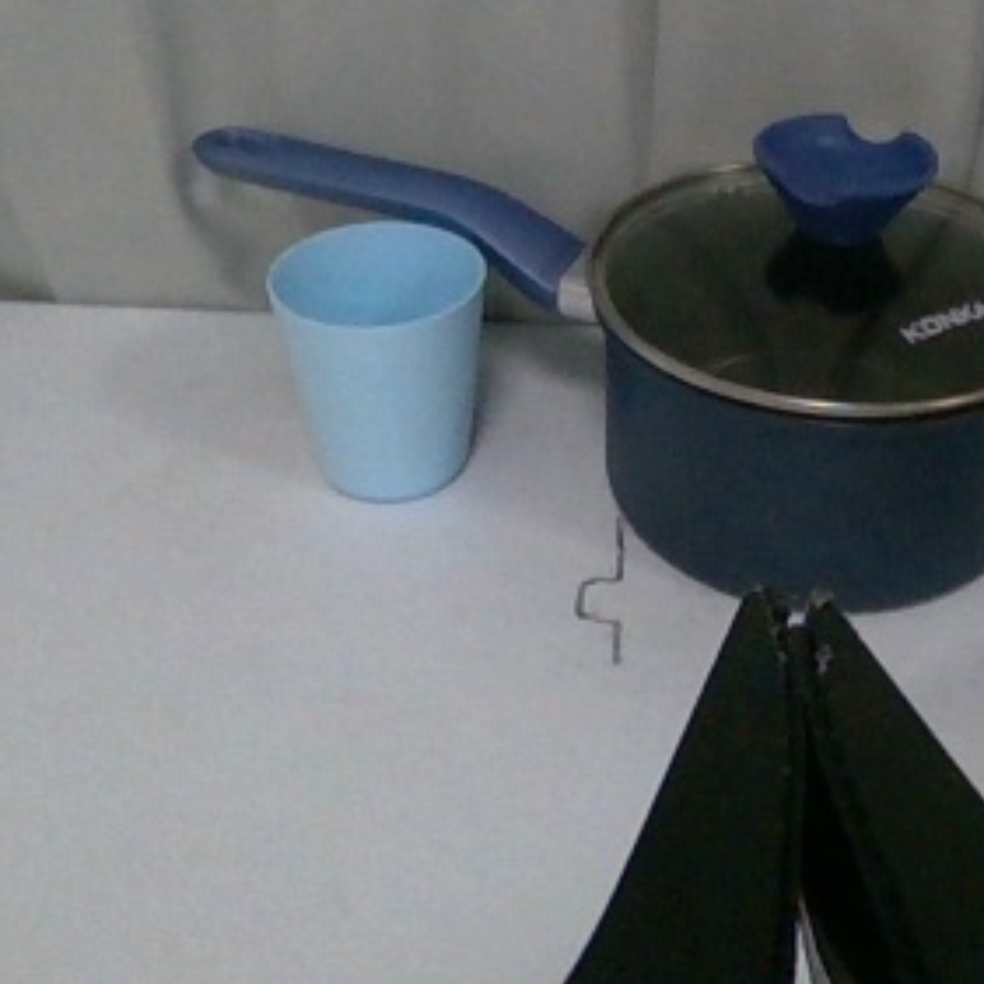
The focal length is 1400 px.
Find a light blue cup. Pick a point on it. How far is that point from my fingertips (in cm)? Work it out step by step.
Where the fingertips would meet: at (756, 602), depth ≈ 10.2 cm
Light blue cup: at (379, 442), depth ≈ 50.1 cm
Forward = object depth - fingertip depth = 50.1 - 10.2 = 39.9 cm
Right of the fingertips ≈ -10.0 cm
Down from the fingertips ≈ 2.7 cm
Distance = √(forward² + right² + down²) = √(39.9² + (-10.0)² + 2.7²) = 41.2 cm
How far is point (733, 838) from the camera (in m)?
0.074
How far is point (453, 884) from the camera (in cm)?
38.1
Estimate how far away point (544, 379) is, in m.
0.592
